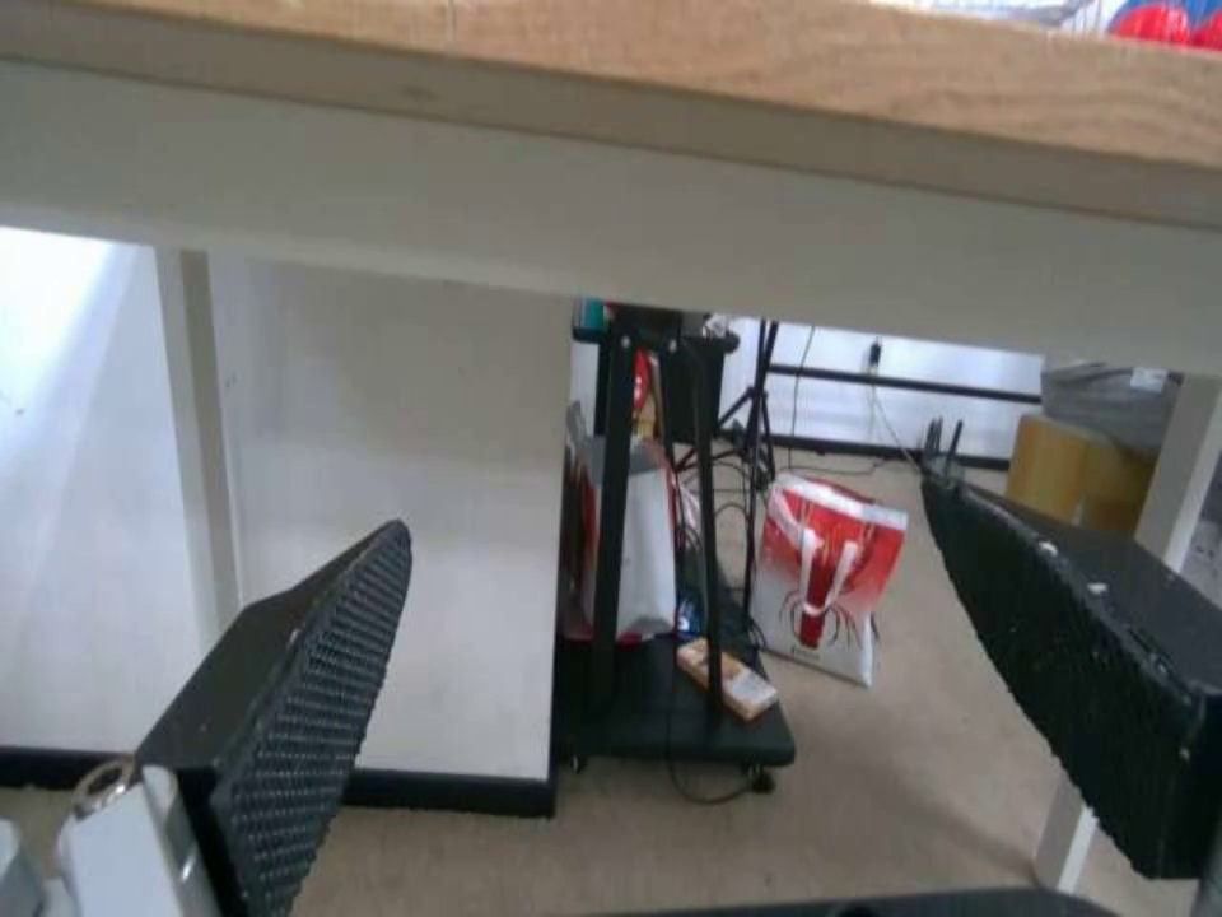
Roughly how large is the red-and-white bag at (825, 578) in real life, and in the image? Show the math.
True size ≈ 26.3 cm
Endpoints: (758, 564), (881, 591)
Size in the image = √((881 - 758)² + (591 - 564)²) = 126 px
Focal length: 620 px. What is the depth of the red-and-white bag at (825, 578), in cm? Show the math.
Depth = focal length · true size / size in the image = 620 · 26.3 / 126 = 129.4 cm
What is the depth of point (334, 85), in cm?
19.2
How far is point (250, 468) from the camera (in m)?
0.82
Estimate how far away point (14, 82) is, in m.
0.23
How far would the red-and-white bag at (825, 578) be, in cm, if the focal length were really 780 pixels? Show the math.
Depth = focal length · true size / size in the image = 780 · 26.3 / 126 = 162.8 cm
